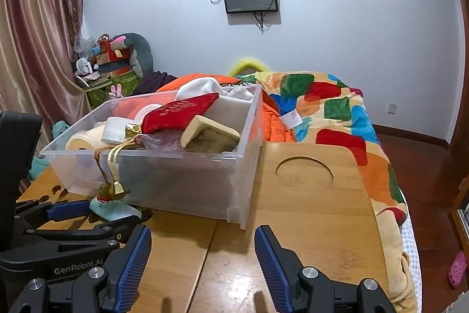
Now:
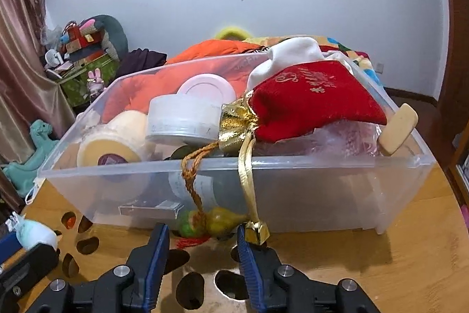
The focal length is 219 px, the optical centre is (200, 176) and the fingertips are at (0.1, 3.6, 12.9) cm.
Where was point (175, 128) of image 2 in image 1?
[115, 137]
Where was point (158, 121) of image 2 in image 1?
[107, 131]
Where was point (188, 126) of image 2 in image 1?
[122, 136]
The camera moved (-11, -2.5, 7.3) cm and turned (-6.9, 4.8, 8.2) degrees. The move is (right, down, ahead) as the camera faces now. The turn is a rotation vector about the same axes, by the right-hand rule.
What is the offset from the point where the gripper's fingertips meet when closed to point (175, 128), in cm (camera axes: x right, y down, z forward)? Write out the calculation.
In image 1: (115, 137)
Lens distortion: too large to triangulate
Estimated depth ≈ 14.1 cm
Right of the camera = (x - centre x) · depth / focal length = (175 - 200) · 14.1 / 219 = -1.6 cm
Down from the camera = (y - centre y) · depth / focal length = (128 - 176) · 14.1 / 219 = -3.1 cm
Offset = (right, down, depth) - fingertips = (-1.6, -3.1, 14.1) - (0.1, 3.6, 12.9) = (-1.7, -6.7, 1.2) cm
Would the fingertips close on that exact spot? no
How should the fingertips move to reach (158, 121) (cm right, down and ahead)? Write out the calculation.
In image 1: (107, 131)
Lens distortion: too large to triangulate
Estimated depth ≈ 14.6 cm
Right of the camera ≈ -2.9 cm
Down from the camera ≈ -3.8 cm
Offset = (right, down, depth) - fingertips = (-2.9, -3.8, 14.6) - (0.1, 3.6, 12.9) = (-3.0, -7.4, 1.7) cm
Would the fingertips close on that exact spot? no
